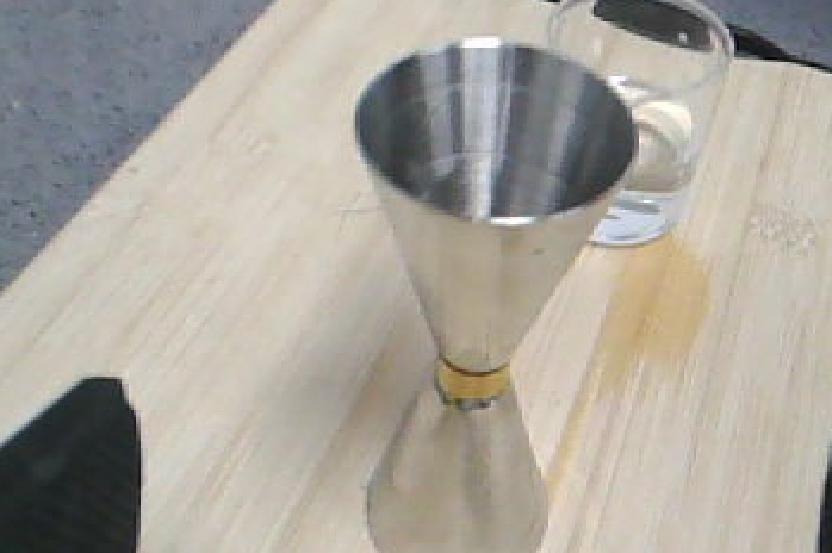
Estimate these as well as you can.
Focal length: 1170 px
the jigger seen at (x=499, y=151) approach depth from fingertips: 9.9 centimeters
